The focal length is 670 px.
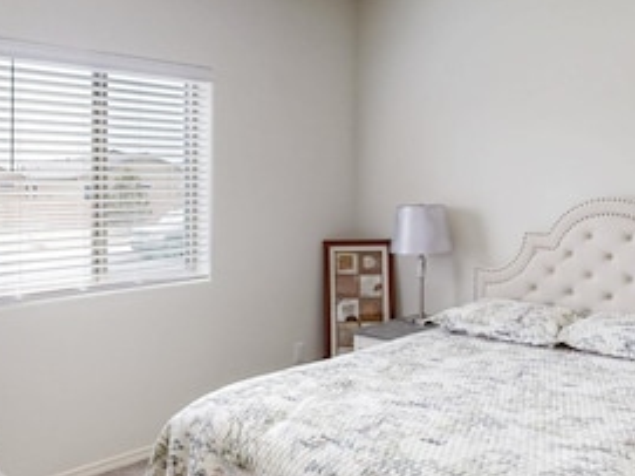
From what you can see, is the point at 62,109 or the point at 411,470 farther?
the point at 62,109

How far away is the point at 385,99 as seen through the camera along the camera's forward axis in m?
4.41

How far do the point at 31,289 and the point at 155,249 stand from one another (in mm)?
702

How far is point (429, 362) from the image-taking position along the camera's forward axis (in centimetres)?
291

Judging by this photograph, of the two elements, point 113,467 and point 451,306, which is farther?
point 451,306

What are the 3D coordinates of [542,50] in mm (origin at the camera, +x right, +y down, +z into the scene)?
(1209, -1031, 3693)

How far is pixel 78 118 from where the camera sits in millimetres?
3118

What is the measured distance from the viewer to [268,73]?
3955mm

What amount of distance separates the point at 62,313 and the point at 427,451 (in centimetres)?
191

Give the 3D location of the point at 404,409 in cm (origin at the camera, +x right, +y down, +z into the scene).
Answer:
(28, 56, 229)

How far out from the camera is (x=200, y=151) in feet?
12.1

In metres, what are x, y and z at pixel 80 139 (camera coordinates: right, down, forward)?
(-1.16, -0.48, 3.15)

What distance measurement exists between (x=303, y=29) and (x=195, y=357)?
2111 mm

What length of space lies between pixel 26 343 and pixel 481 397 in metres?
1.96

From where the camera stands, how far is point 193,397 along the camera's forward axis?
3719mm

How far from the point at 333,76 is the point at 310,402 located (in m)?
2.65

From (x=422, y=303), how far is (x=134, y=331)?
1.75 meters

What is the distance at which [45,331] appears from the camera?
9.98ft

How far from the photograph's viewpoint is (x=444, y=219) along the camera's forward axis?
3.98m

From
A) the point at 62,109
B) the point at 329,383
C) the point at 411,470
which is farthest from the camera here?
the point at 62,109

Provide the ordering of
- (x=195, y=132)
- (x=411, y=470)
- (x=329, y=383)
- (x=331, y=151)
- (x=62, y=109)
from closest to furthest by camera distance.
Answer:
(x=411, y=470) → (x=329, y=383) → (x=62, y=109) → (x=195, y=132) → (x=331, y=151)

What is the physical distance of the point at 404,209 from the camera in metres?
3.92

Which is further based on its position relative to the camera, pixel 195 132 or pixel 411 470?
pixel 195 132
